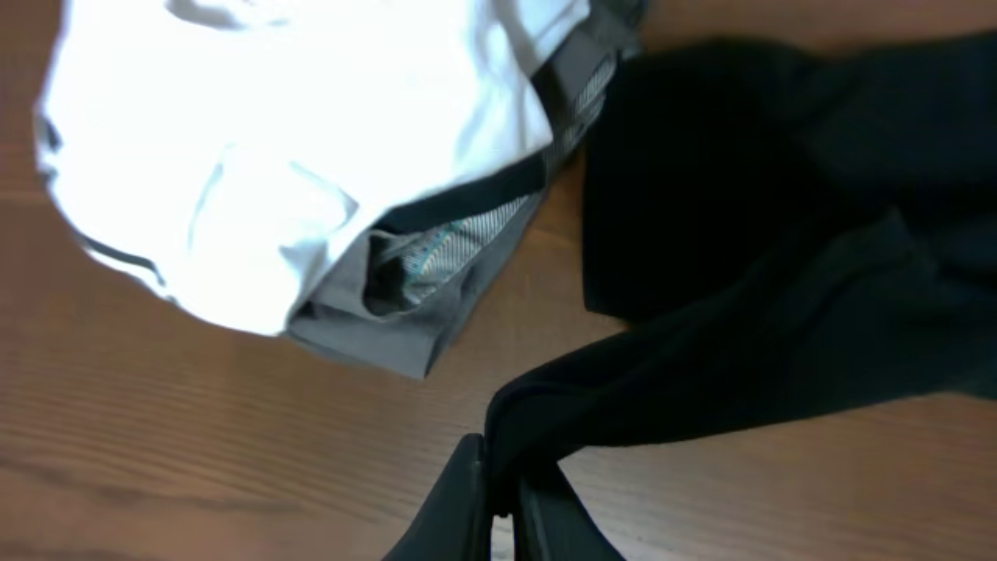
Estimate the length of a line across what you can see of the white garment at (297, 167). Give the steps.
Physical size ≈ 19.1 cm
Opposite edges: (42, 167), (502, 167)
Size in pixels = 502 - 42 = 460 px
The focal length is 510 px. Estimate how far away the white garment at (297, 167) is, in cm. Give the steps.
Distance = focal length * physical size / size in pixels = 510 * 19.1 / 460 = 21.2 cm
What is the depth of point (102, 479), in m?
0.346
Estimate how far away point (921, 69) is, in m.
0.272
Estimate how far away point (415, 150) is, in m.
0.201
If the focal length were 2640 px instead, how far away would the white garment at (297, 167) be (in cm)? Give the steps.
Distance = focal length * physical size / size in pixels = 2640 * 19.1 / 460 = 109.6 cm
